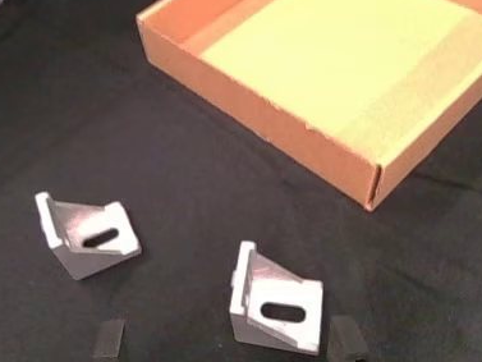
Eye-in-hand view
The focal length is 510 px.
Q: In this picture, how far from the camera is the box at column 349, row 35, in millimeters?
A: 369 millimeters.
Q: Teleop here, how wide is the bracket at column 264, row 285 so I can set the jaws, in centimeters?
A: 3.7 centimeters.
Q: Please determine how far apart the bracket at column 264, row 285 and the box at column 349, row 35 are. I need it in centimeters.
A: 21.1 centimeters.
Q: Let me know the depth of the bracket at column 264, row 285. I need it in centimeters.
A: 24.9 centimeters.
